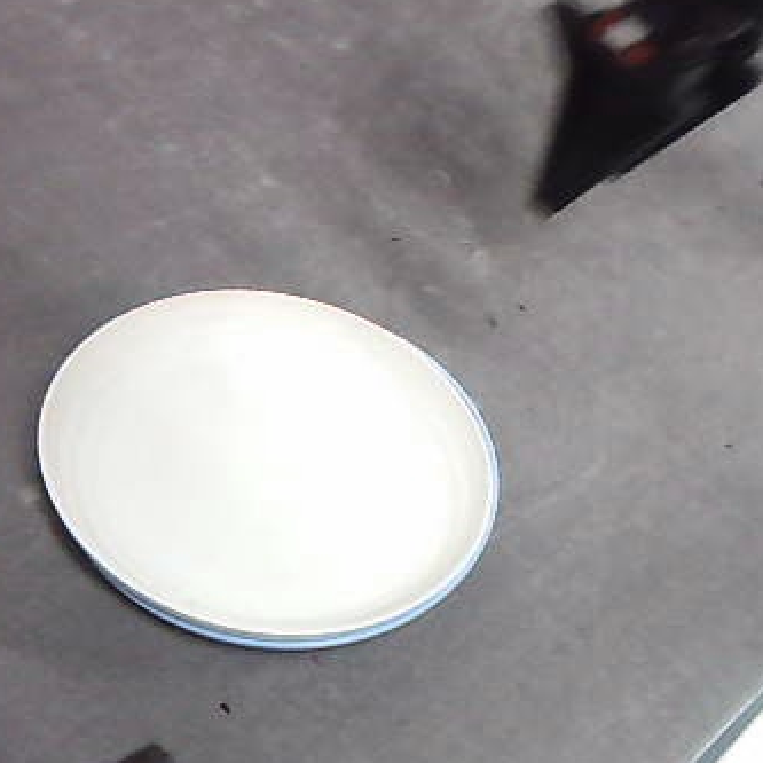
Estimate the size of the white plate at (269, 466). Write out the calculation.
Physical size ~ 21.2 cm
Opposite edges: (40, 432), (495, 508)
Size in the image = sqrt((495 - 40)**2 + (508 - 432)**2) = 461 px
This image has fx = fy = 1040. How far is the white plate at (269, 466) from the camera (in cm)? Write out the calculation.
Distance from the camera = focal length * physical size / size in the image = 1040 * 21.2 / 461 = 47.8 cm
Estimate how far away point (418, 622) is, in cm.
48.7
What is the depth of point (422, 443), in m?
0.533
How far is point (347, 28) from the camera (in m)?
0.737
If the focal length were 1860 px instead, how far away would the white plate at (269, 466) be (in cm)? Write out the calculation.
Distance from the camera = focal length * physical size / size in the image = 1860 * 21.2 / 461 = 85.5 cm
